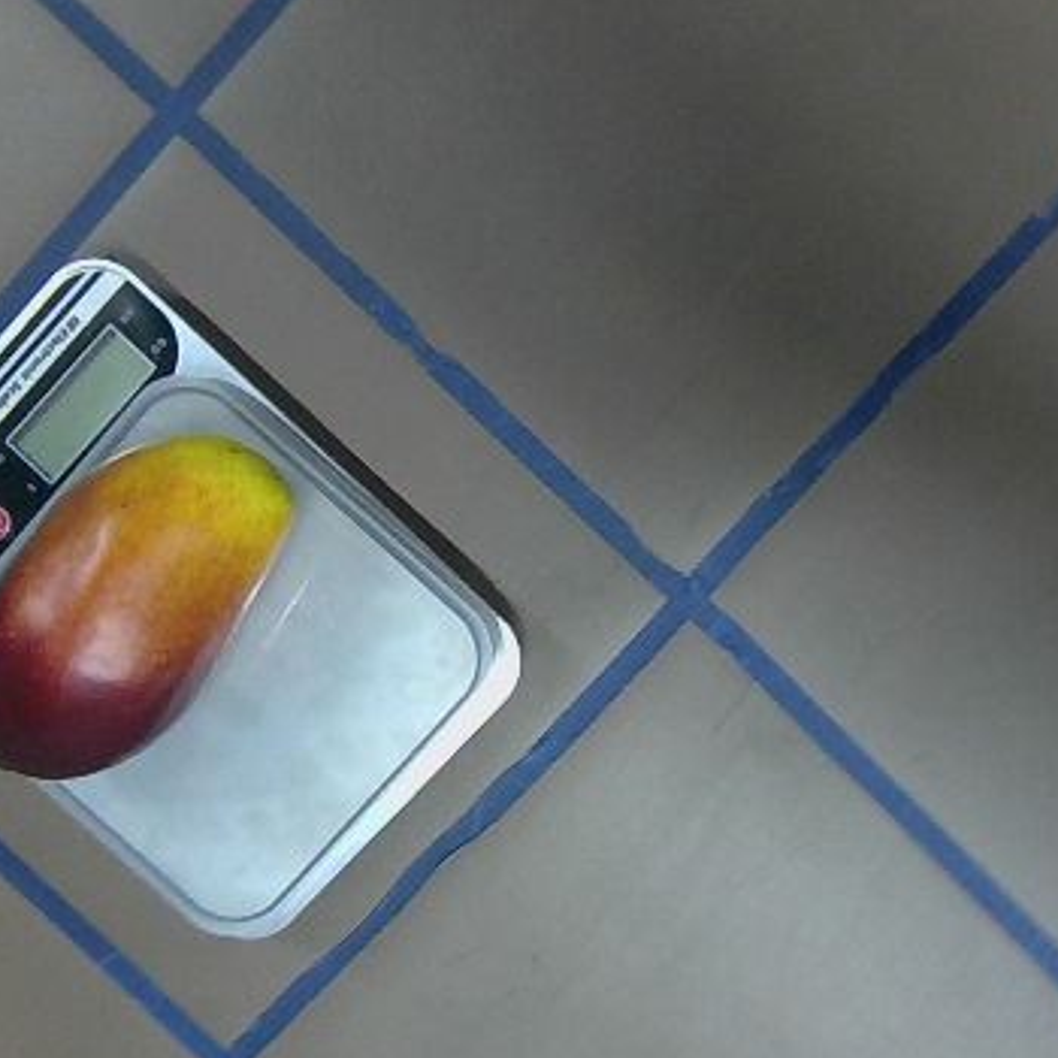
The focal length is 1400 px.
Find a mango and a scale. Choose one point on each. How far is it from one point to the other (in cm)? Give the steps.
Mango: pixel (101, 630), depth: about 40.2 cm
Scale: pixel (370, 660), depth: about 46.2 cm
Offset across the image: about 6.3 cm
Depth offset = 46.2 - 40.2 = 6.0 cm
Distance = sqrt(offset across the image^2 + depth offset^2) = sqrt(6.3^2 + 6.0^2) = 8.7 cm
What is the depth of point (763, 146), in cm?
47.7
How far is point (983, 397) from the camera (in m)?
0.486
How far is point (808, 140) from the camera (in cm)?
47.6
